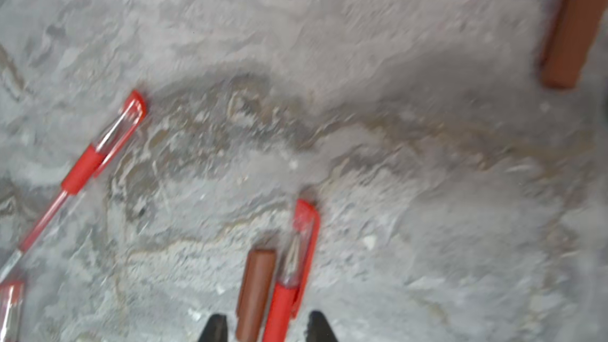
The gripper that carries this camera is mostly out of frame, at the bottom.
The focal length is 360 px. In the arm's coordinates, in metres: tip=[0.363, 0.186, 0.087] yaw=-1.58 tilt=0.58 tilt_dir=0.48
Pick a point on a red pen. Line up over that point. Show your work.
Red pen: at (105, 146)
Spot straight below the gripper: (317, 255)
Error right in the image ≈ -0.114 m
Error up in the image ≈ 0.046 m
Image right, in the arm's axes = (cos(yaw), sin(yaw)) = (cos(-1.58), sin(-1.58)) = (-0.009, -1.000)
Image up, in the arm's axes = (-sin(yaw), cos(yaw)) = (1.000, -0.009)
Move = error right × image right + error up × image up = -0.114 × (-0.009, -1.000) + 0.046 × (1.000, -0.009) = (0.047, 0.114) m
New position = tip + move = (0.363, 0.186) + (0.047, 0.114) = (0.410, 0.300) m
Length of the move = √(0.047² + 0.114²) = 0.123 m
Lined up to begin with (within 0.02 m)? 0.123 ≥ 0.02, so no
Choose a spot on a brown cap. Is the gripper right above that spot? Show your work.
Brown cap: at (259, 271)
Spot straight below the gripper: (317, 255)
Error right in the image ≈ -0.026 m
Error up in the image ≈ -0.007 m
Image right, in the arm's axes = (cos(yaw), sin(yaw)) = (cos(-1.58), sin(-1.58)) = (-0.009, -1.000)
Image up, in the arm's axes = (-sin(yaw), cos(yaw)) = (1.000, -0.009)
Move = error right × image right + error up × image up = -0.026 × (-0.009, -1.000) + (-0.007) × (1.000, -0.009) = (-0.007, 0.026) m
New position = tip + move = (0.363, 0.186) + (-0.007, 0.026) = (0.356, 0.212) m
Length of the move = √((-0.007)² + 0.026²) = 0.027 m
Lined up (within 0.02 m)? 0.027 ≥ 0.02, so no
